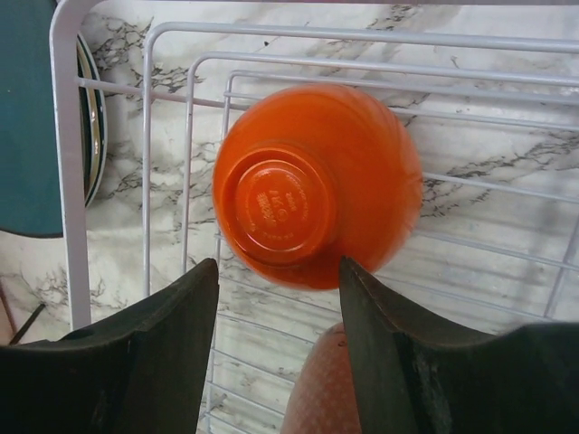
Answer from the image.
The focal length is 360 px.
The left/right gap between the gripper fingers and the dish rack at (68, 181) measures 9 centimetres left.
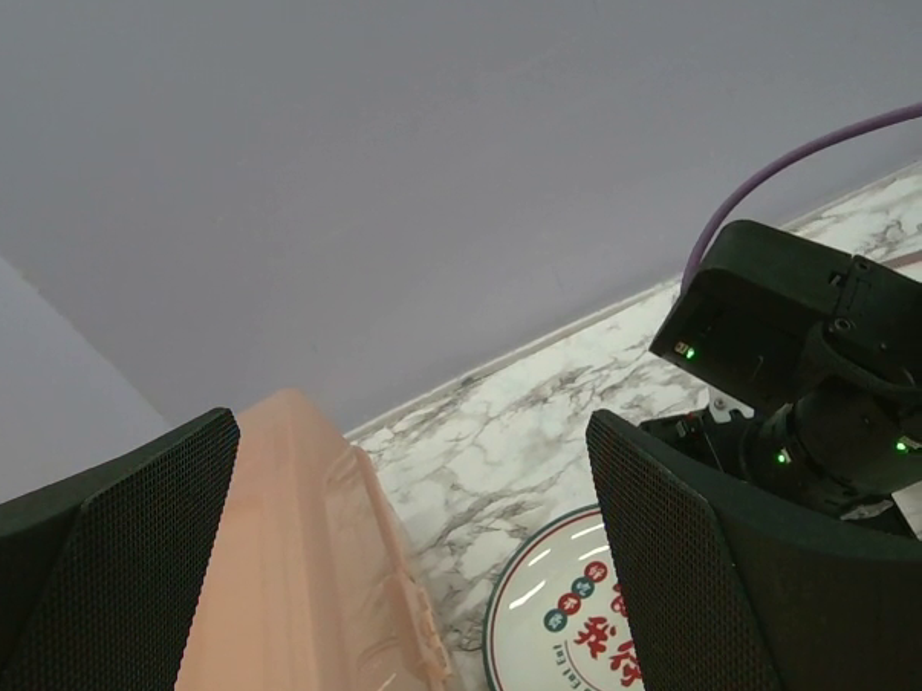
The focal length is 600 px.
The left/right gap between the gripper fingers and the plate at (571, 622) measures 11 centimetres right.
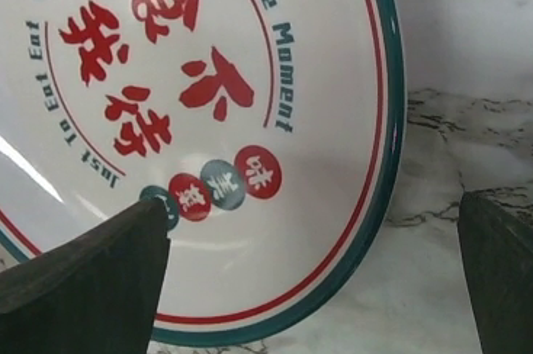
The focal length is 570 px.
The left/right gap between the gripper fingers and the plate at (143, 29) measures 6 centimetres left.
